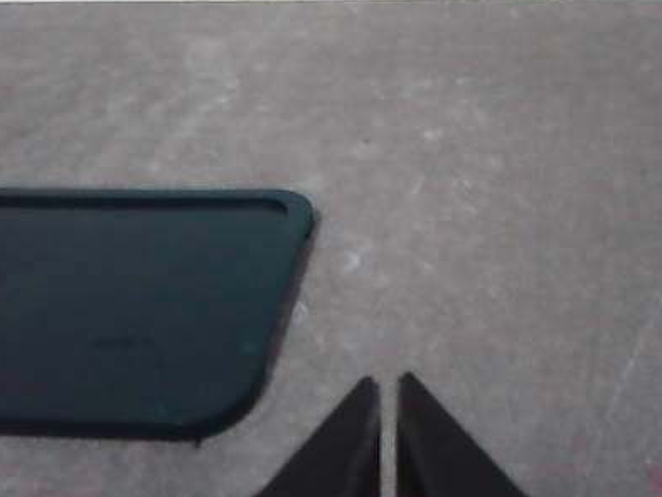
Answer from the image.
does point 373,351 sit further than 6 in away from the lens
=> Yep
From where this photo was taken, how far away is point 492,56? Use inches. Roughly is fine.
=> Around 22 in
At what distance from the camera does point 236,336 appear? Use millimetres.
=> Around 318 mm
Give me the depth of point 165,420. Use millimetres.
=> Around 278 mm
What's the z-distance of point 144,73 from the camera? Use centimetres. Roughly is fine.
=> Around 58 cm
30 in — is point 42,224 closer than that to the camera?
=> Yep
